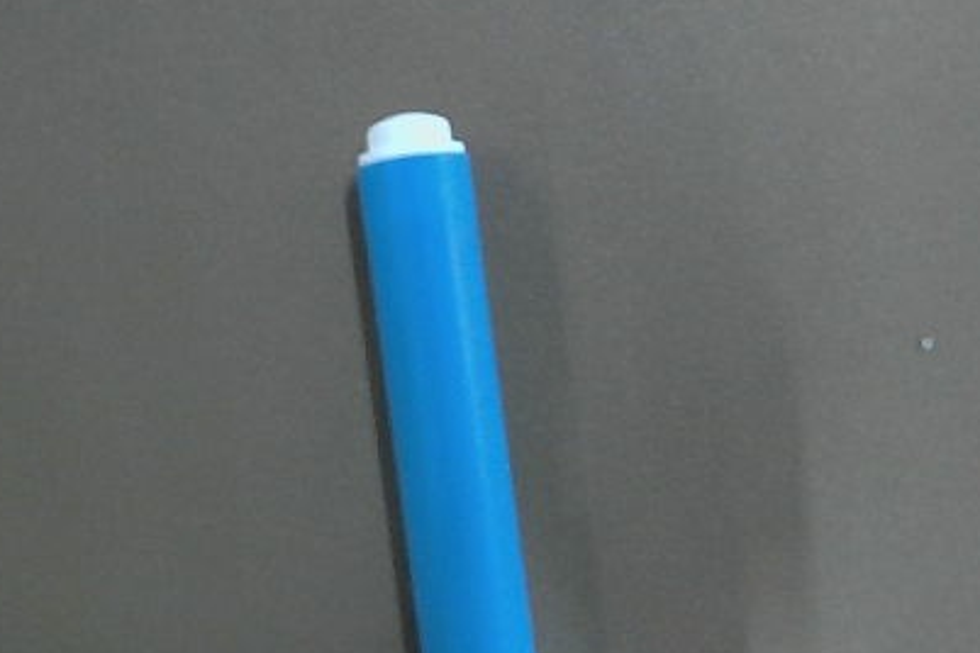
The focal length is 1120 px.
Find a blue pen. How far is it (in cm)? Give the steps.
Location: (418, 186)
Endpoints: (395, 462), (506, 447)
Size in pixels = √((506 - 395)² + (462 - 447)²) = 112 px
Real size ≈ 1.5 cm
Depth = focal length · real size / size in pixels = 1120 · 1.5 / 112 = 15.0 cm
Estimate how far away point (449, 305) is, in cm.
15.0
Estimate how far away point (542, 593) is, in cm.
16.0
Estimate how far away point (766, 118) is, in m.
0.165
